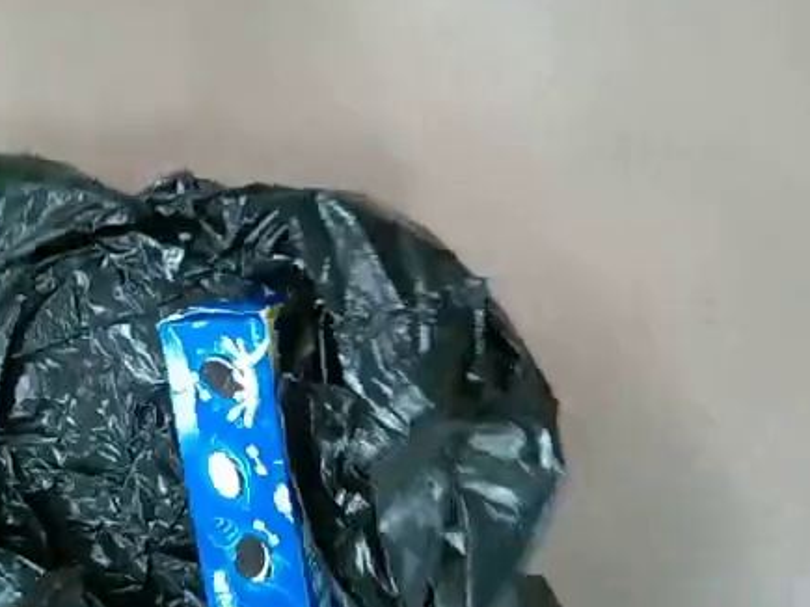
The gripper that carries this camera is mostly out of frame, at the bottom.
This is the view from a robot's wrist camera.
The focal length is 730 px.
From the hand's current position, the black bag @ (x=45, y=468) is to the left.
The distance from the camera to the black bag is 425mm.
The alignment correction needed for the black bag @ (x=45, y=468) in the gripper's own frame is 168mm to the left and 53mm down.
